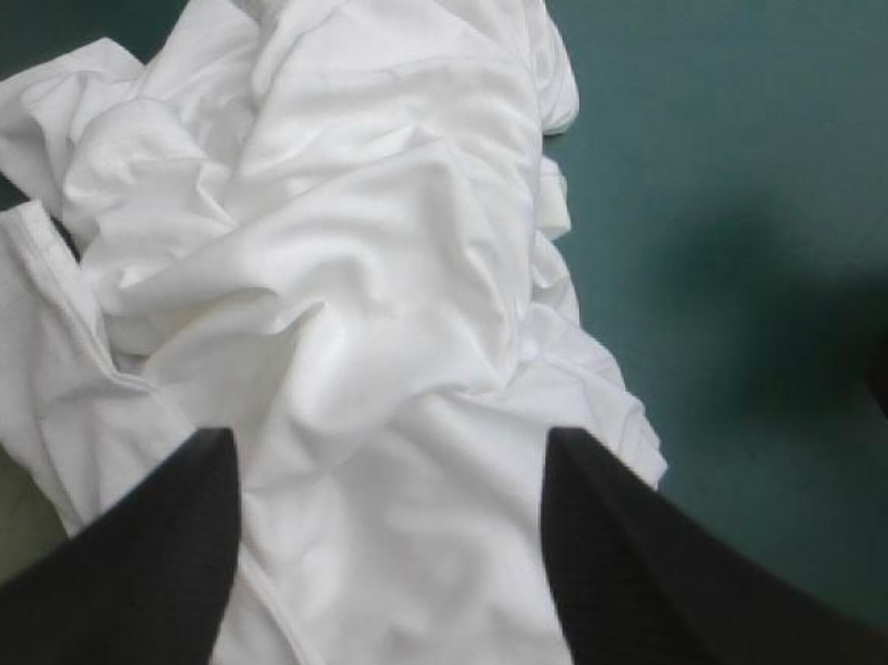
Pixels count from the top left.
to reach the cloth at <309, 203> do the jaws go right? Nope.
Distance from the jaw tips to the cloth at <309, 203> along the approach axis? No need to be exact. 12 centimetres.
